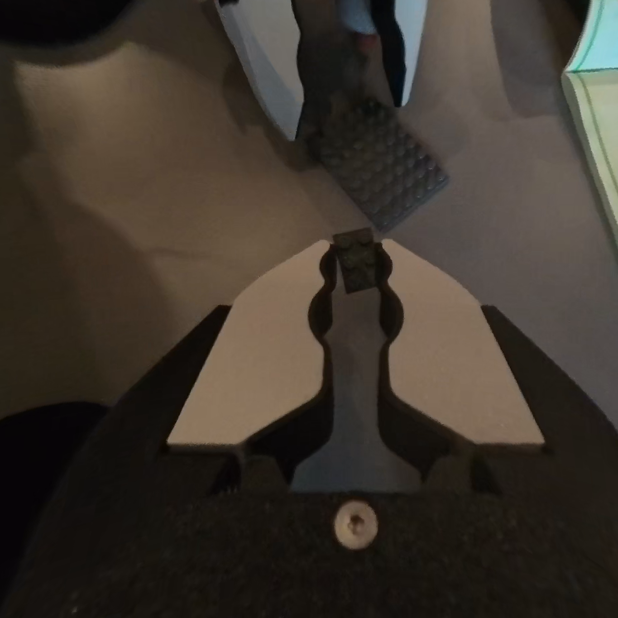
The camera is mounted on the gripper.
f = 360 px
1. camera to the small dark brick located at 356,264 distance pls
roughly 14.2 cm
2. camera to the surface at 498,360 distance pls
roughly 7.6 cm
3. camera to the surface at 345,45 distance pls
roughly 19.4 cm
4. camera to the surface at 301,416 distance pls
roughly 7.2 cm
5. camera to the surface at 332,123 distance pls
roughly 18.6 cm
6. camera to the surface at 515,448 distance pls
roughly 6.2 cm
